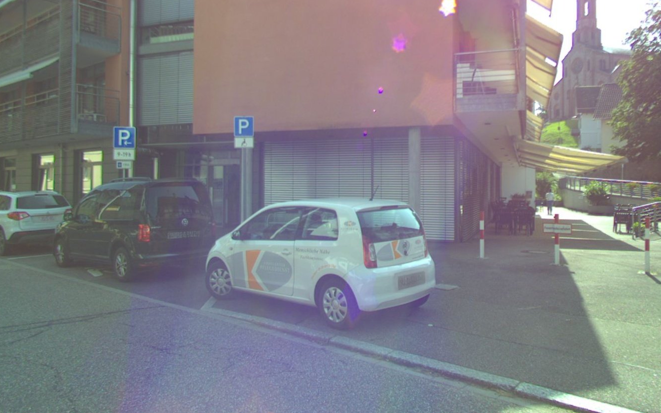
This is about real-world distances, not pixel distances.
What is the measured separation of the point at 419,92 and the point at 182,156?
11.5 metres

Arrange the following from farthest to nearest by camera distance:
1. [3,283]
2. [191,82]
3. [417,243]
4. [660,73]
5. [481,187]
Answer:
1. [660,73]
2. [481,187]
3. [191,82]
4. [3,283]
5. [417,243]

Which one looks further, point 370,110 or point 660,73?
point 660,73

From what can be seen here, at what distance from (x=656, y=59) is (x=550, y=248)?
105ft

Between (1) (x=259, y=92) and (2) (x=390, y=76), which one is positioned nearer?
(2) (x=390, y=76)

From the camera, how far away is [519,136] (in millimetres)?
16064

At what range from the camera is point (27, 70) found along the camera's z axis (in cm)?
1946

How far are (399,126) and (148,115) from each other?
1032 centimetres

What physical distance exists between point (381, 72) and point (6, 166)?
22528 millimetres

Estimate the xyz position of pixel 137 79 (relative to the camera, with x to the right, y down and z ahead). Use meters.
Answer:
(-7.00, -4.48, 18.02)

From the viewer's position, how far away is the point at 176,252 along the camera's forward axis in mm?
9102

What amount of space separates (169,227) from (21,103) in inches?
765

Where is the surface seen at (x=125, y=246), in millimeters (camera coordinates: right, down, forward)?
(-3830, 728, 9493)

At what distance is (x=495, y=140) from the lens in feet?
57.6

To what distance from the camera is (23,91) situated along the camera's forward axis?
23.5m

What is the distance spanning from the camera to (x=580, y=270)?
957 centimetres

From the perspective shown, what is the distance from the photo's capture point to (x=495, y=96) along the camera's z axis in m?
11.2

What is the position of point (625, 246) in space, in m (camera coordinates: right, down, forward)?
(8.47, 1.11, 14.19)

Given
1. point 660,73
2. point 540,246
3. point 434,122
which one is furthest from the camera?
point 660,73

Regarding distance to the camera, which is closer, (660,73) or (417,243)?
(417,243)

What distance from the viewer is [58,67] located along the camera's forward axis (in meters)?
19.8

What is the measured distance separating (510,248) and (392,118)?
15.1ft

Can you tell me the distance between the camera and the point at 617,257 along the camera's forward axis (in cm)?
1139
